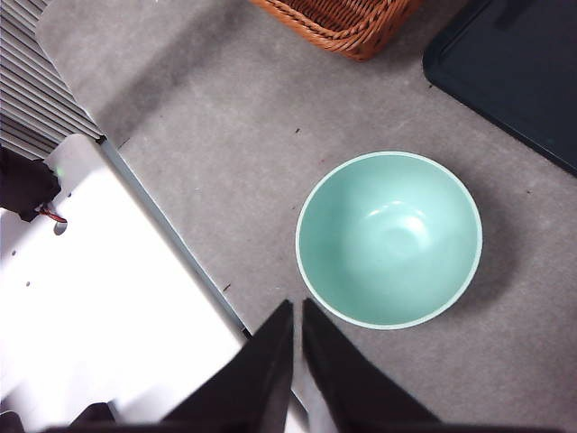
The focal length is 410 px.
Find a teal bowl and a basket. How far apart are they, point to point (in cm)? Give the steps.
Teal bowl: pixel (389, 234), depth ≈ 31.9 cm
Basket: pixel (353, 29), depth ≈ 31.5 cm
Gap in the image plane ≈ 16.1 cm
Depth gap = 31.9 - 31.5 = 0.4 cm
Straight-line distance = sqrt(gap in the image plane^2 + depth gap^2) = sqrt(16.1^2 + 0.4^2) = 16.1 cm
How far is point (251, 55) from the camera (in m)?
0.43
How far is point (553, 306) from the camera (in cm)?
26.6
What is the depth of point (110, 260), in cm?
41.4
